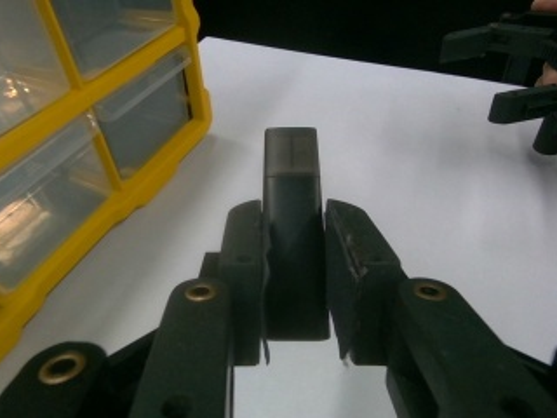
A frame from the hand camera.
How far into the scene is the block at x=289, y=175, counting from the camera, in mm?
Approx. 98 millimetres.
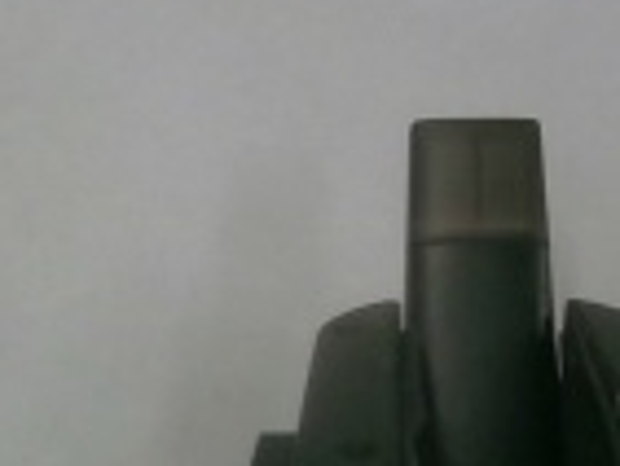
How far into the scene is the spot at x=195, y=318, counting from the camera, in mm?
Approx. 166 millimetres.
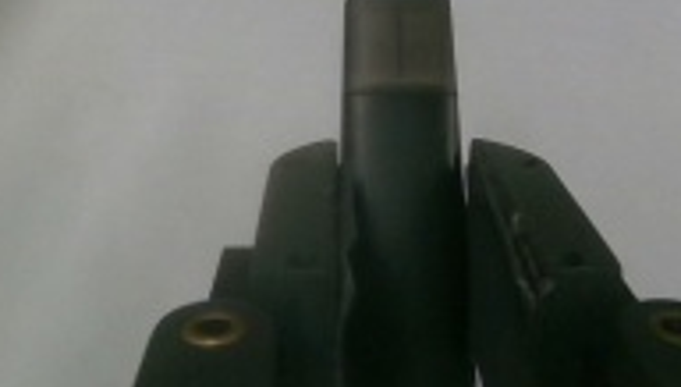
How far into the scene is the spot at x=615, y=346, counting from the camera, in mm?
Approx. 70 millimetres.
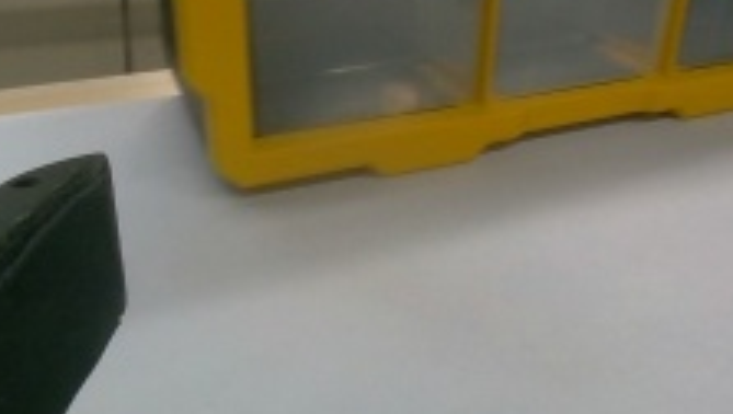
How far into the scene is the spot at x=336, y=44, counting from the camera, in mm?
Approx. 312 millimetres.
